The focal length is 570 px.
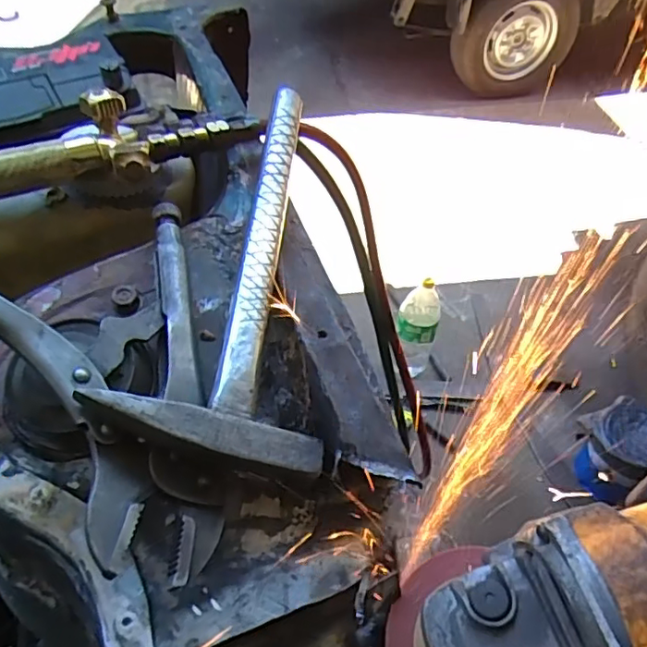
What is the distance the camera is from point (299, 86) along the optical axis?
2750mm

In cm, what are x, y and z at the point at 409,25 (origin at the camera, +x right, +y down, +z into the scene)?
(37.8, -130.2, 247.4)

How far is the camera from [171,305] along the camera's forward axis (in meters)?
0.318

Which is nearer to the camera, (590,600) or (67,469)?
(590,600)

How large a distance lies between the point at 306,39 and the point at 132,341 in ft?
8.931

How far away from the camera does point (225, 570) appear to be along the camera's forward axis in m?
0.282

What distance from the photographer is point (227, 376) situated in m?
0.287

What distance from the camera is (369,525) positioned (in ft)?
0.974

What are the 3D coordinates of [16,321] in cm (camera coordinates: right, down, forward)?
(-14.6, -0.1, 26.9)

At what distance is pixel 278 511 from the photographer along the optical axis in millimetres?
297

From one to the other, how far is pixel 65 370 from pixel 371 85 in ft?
8.410

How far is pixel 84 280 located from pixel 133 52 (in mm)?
368

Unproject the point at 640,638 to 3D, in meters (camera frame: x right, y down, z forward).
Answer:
(0.106, 0.105, 0.189)

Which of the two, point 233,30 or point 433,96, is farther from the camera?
point 433,96

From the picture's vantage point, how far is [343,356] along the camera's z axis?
0.308 meters

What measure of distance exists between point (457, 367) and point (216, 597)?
4.714ft

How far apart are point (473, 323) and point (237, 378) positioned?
1528 millimetres

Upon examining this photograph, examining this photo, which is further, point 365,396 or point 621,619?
point 365,396

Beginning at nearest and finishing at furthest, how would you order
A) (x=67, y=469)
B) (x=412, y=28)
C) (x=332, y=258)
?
(x=67, y=469) → (x=332, y=258) → (x=412, y=28)

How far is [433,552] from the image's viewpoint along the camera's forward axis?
287 mm

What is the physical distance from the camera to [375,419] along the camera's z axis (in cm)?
28.5

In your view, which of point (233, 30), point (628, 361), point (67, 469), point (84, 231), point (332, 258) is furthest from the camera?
point (628, 361)

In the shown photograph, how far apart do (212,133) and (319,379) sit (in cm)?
20.3
